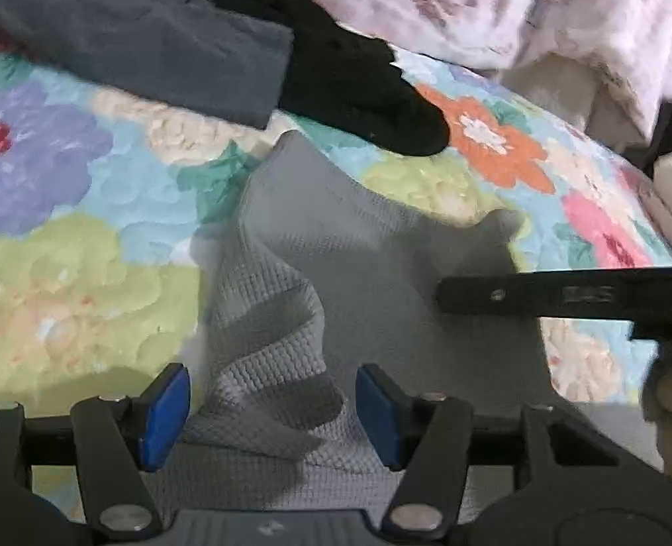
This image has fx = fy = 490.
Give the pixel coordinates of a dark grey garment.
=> <130, 29>
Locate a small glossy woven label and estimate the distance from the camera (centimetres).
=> Can't see any small glossy woven label.
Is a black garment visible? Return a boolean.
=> True
